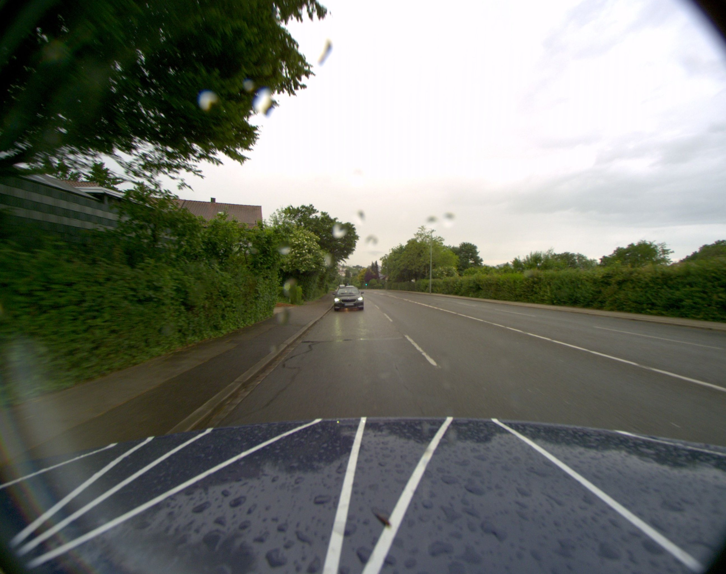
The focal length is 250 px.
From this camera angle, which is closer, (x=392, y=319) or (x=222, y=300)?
(x=222, y=300)

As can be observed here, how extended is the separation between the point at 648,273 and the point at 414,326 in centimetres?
1161

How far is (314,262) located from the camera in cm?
2029

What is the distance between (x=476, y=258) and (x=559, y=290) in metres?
58.6

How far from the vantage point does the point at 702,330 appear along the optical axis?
8.04 m

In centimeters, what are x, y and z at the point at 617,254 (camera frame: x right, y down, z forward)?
(6857, -970, 6914)

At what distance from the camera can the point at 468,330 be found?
26.6 ft

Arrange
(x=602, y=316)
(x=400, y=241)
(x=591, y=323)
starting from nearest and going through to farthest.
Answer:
(x=591, y=323) → (x=602, y=316) → (x=400, y=241)

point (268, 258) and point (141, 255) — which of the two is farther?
point (268, 258)

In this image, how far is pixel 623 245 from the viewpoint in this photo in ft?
227

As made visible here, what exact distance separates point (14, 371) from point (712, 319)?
59.2ft

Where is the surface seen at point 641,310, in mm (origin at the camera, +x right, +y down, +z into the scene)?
(12944, 951, 11893)

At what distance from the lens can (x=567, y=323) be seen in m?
9.47

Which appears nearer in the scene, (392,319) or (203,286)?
(203,286)

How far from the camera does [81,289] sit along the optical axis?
3.67m

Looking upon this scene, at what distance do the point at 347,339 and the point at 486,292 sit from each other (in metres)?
21.9

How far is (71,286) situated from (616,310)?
19135mm

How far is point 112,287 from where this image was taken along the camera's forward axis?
4.06m

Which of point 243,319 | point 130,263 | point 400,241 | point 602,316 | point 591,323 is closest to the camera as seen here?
point 130,263

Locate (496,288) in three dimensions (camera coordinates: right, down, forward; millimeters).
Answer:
(12647, -144, 24370)

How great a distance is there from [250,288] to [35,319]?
19.6 feet

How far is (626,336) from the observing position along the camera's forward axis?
7018 millimetres

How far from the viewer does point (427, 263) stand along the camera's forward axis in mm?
52678
